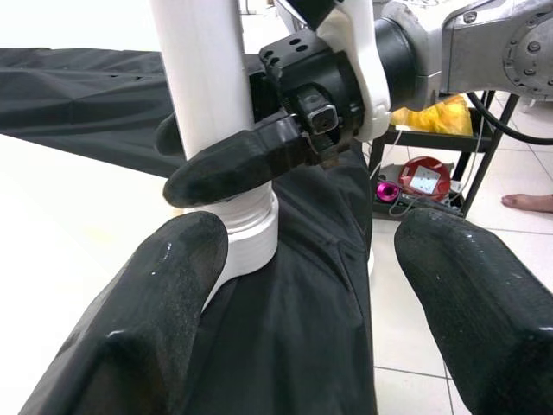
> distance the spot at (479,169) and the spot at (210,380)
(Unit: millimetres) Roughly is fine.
1016 mm.
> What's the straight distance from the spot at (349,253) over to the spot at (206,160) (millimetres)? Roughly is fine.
116 mm.
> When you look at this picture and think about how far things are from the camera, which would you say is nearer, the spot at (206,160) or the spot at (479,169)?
The spot at (206,160).
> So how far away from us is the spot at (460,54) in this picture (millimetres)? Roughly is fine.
174 mm.
